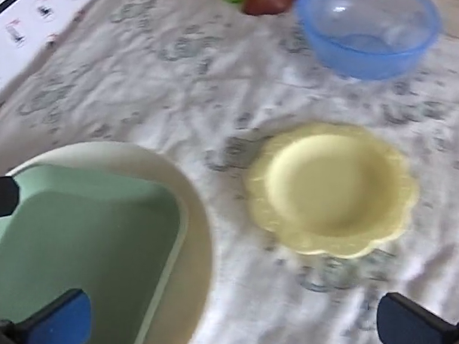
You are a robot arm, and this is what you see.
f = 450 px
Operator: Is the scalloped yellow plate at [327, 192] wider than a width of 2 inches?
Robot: yes
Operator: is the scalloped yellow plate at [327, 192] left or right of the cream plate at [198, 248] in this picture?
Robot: right
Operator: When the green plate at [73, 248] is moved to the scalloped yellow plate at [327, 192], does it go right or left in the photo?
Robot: right
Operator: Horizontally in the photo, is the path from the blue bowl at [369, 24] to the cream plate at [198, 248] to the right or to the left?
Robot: left
